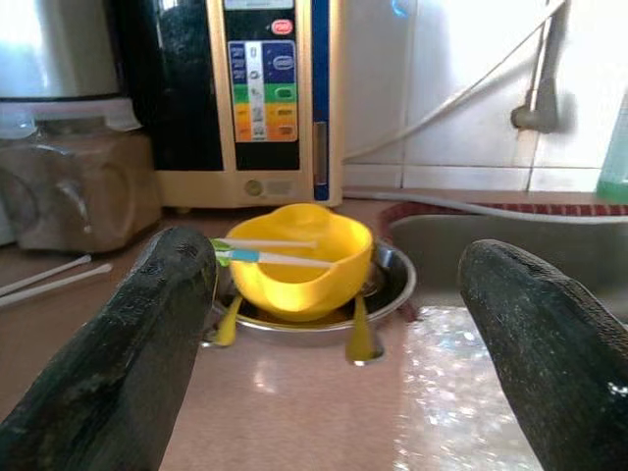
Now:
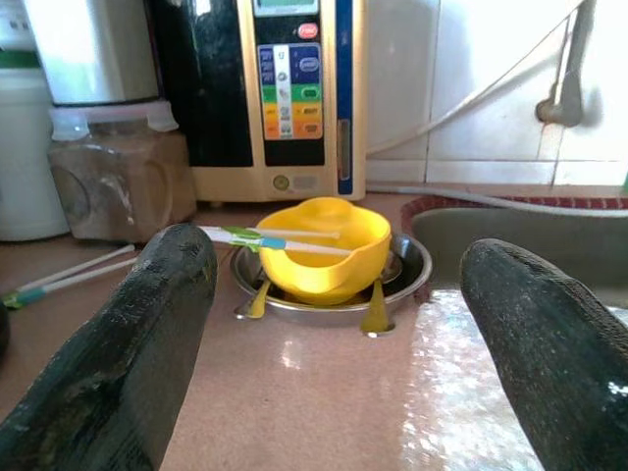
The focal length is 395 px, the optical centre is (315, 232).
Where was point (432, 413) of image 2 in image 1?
[427, 449]
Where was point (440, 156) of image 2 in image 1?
[416, 161]
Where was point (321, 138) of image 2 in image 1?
[296, 141]
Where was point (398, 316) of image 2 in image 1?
[382, 333]
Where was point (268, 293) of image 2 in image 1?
[239, 312]
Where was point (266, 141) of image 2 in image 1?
[237, 144]
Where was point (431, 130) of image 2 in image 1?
[407, 135]
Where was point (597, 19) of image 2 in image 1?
[570, 29]
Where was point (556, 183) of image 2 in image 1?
[531, 189]
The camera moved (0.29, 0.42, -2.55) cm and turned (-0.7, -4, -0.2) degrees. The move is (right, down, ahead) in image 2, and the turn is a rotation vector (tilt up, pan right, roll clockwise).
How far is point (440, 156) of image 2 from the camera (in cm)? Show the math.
Match in image 1: (416, 161)
Lens distortion: small
Corrected for the turn = (416, 161) rotated by (0.7, 4, 0.2) degrees = (446, 155)
Shift in x = 446 - 440 = 6 px, too small to triangulate
Depth by eye: about 61.7 cm
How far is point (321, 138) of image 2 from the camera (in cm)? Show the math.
Match in image 1: (296, 141)
Lens distortion: small
Corrected for the turn = (296, 141) rotated by (0.7, 4, 0.2) degrees = (324, 136)
Shift in x = 324 - 321 = 3 px, too small to triangulate
Depth by eye: about 46.2 cm
